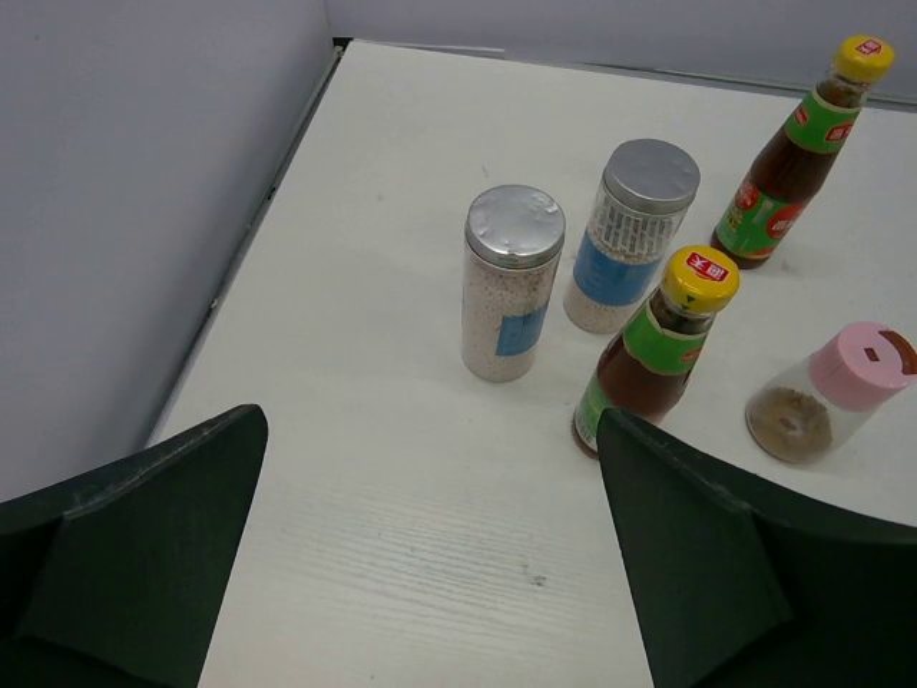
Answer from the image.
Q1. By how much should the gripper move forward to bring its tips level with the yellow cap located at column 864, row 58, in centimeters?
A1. approx. 27.6 cm

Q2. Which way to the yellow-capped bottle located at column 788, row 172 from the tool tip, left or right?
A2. right

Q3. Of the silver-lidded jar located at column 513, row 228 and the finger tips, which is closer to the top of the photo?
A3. the silver-lidded jar located at column 513, row 228

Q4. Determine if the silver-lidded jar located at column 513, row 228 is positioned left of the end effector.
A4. no

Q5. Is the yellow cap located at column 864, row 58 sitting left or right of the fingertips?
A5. right

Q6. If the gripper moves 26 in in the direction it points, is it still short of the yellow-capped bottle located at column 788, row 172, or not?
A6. no

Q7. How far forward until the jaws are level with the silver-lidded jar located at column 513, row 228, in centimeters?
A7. approx. 17.2 cm

